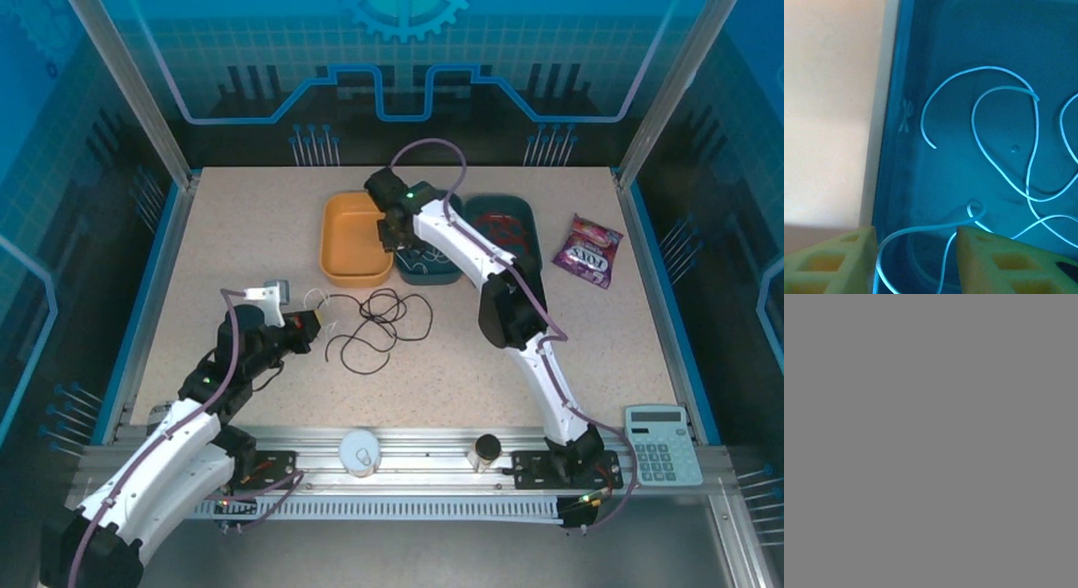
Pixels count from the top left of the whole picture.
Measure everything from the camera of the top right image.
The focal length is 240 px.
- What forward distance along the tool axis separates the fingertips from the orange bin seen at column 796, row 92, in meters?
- 0.095 meters more.
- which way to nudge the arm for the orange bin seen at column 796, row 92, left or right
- Left for the orange bin seen at column 796, row 92.
